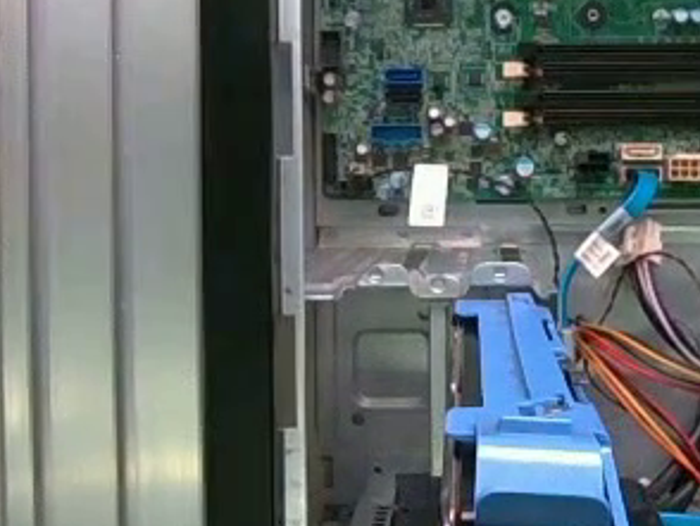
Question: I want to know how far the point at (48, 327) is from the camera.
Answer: 46.4 centimeters or so.

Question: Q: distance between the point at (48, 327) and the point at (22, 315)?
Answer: My estimate is 1.3 centimeters.

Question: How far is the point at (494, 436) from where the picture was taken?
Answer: Maybe 13.7 centimeters.

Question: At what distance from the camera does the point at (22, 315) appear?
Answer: Depth: 46.4 centimeters.

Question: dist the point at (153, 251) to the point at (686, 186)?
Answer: About 24.3 centimeters, straight-line.

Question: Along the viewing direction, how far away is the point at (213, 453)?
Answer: 27.1 centimeters from the camera.

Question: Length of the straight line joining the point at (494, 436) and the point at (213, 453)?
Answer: That's roughly 14.8 centimeters.

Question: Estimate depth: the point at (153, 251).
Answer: Close to 45.1 centimeters.

